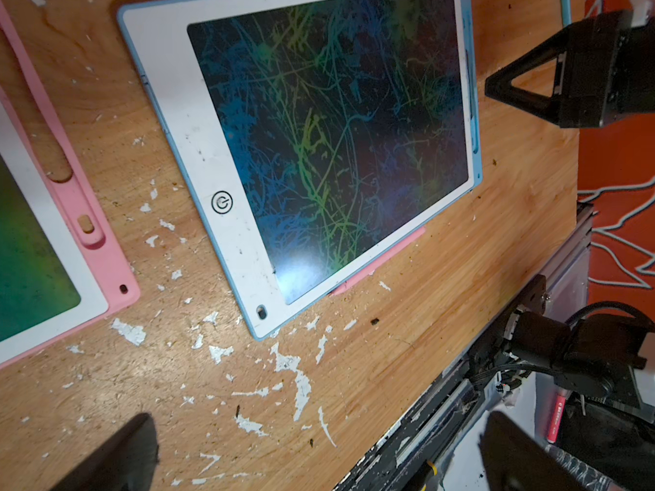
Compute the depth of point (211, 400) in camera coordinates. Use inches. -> It's about 8.4 in away.
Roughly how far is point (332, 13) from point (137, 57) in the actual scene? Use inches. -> Roughly 4.9 in in a straight line.
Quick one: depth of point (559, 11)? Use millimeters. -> About 409 mm from the camera.
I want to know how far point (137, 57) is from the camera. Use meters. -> Roughly 0.155 m from the viewpoint.
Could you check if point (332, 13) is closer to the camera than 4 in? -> no
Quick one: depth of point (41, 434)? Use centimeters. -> Looks like 15.9 cm.
